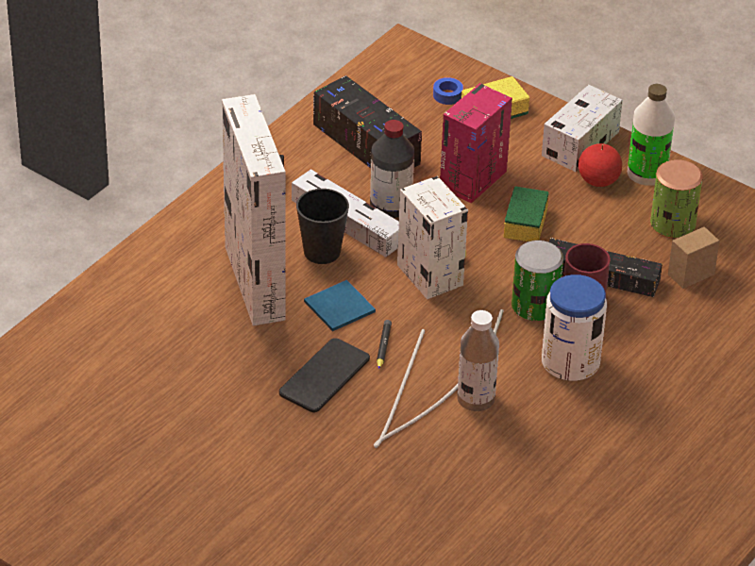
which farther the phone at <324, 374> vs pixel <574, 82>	Pixel <574, 82>
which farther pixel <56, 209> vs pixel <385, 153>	Pixel <56, 209>
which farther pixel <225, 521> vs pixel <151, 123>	Pixel <151, 123>
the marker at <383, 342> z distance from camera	12.8 ft
